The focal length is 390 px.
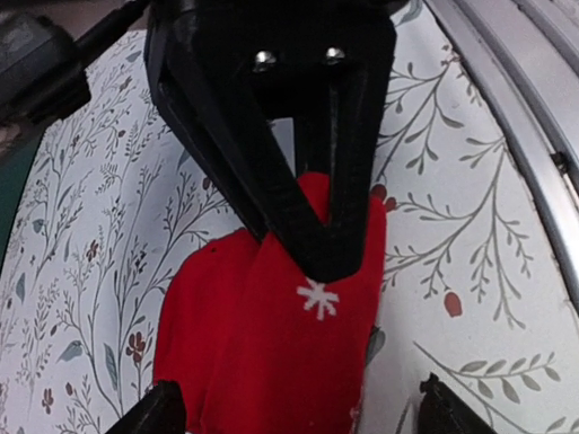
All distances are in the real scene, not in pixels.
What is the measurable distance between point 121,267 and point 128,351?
52 millimetres

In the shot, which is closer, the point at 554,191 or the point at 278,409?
the point at 278,409

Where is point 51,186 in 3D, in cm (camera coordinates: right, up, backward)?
(-22.9, 2.8, -32.1)

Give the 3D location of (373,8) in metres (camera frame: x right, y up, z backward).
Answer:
(0.024, 0.060, -0.097)

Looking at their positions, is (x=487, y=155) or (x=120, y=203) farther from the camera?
(x=120, y=203)

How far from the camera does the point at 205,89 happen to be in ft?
0.29

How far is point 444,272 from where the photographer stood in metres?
0.12

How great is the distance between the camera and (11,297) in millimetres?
275

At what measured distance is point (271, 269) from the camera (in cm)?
10.5

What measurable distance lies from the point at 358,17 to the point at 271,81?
0.105ft

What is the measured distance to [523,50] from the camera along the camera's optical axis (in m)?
0.14

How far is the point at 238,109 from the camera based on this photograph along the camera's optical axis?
3.60 inches

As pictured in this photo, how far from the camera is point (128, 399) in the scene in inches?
6.37

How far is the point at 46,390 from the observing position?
0.648 ft

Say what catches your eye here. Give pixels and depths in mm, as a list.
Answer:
- metal rail (572, 169): 110 mm

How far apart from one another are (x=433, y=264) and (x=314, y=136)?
6.0cm

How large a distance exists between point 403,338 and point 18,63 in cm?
13.5

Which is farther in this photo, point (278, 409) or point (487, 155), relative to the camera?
point (487, 155)
